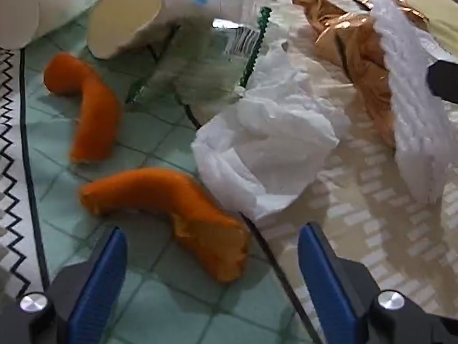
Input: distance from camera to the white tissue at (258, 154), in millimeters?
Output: about 143 millimeters
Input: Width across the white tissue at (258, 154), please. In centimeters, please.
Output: about 4.6 centimeters
